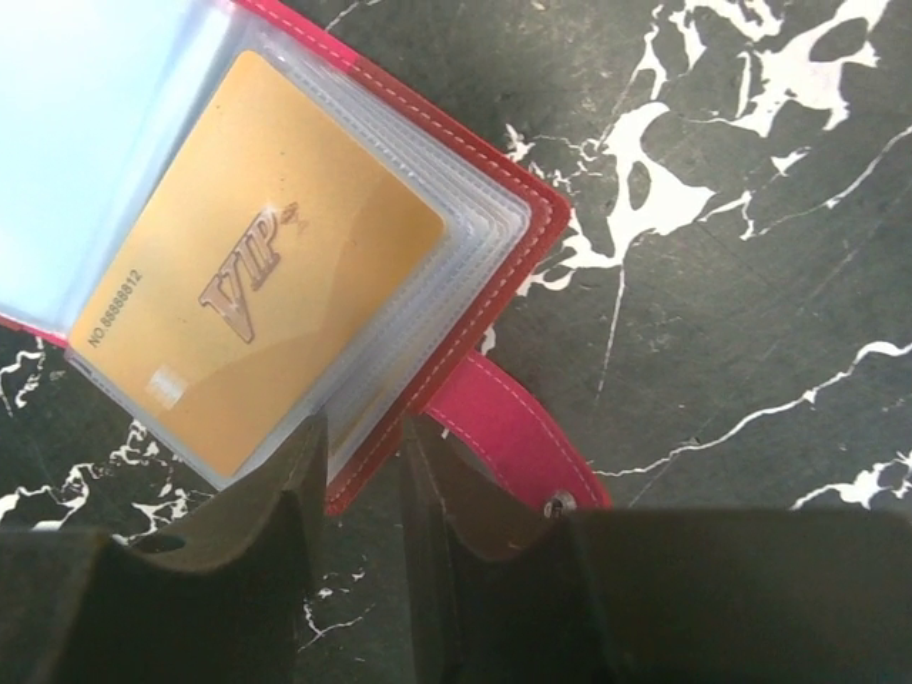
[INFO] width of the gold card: 5.5 centimetres
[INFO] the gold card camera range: 13.3 centimetres
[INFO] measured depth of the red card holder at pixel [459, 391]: 14.9 centimetres
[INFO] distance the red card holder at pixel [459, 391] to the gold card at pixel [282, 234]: 5.6 centimetres
